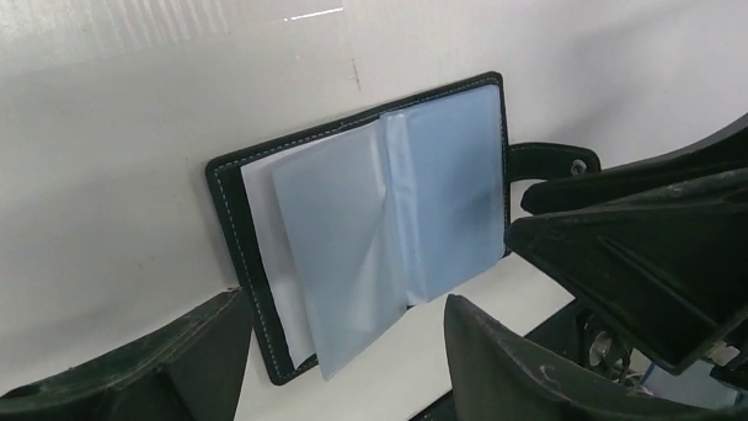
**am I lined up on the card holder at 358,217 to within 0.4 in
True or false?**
False

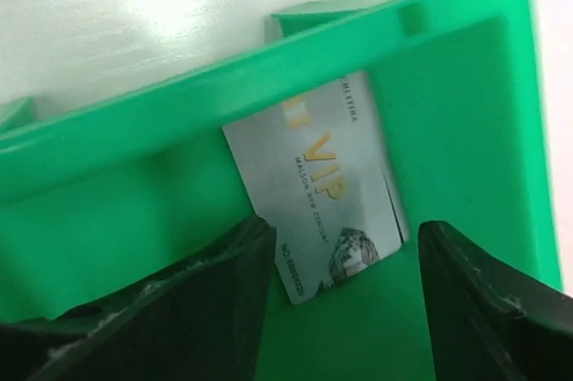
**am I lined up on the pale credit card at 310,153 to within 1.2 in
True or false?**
True

